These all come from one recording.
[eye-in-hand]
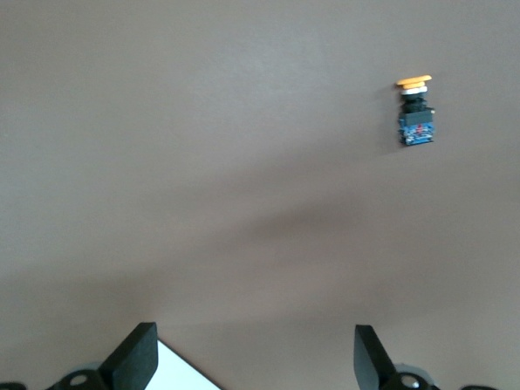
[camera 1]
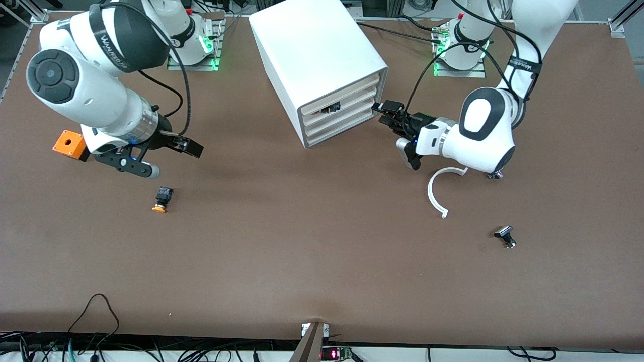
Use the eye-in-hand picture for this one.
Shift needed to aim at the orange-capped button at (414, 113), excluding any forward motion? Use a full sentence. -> Lining the jaws up with the orange-capped button at (414, 113) requires a translation of 17.5 cm to the right and 14.8 cm up.
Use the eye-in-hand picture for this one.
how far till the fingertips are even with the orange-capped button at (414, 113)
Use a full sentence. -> The approach depth from the fingertips to the orange-capped button at (414, 113) is about 26.1 cm.
